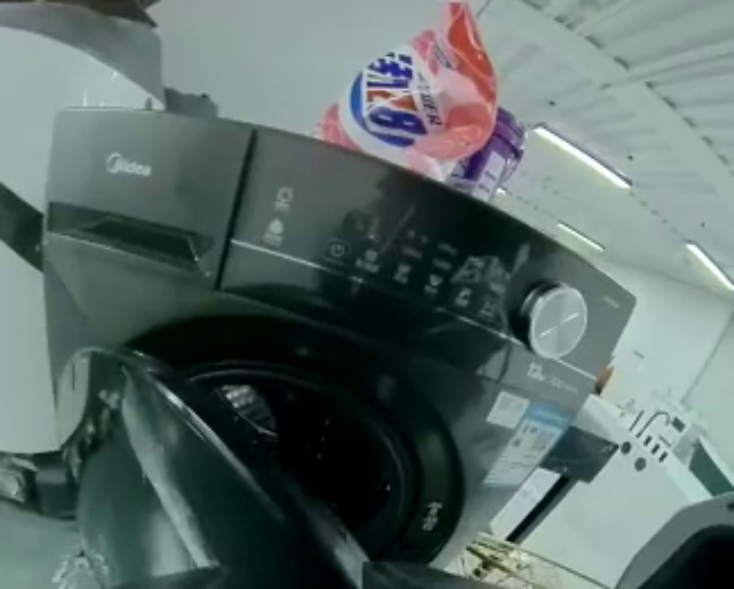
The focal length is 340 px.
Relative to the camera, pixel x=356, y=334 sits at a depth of 11.5 inches.
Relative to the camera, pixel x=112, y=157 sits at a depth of 9.8 inches.
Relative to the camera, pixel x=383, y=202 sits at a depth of 10.8 inches.
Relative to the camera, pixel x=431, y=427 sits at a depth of 12.6 inches.
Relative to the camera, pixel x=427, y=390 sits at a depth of 12.1 inches.
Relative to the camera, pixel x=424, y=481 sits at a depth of 13.5 inches.
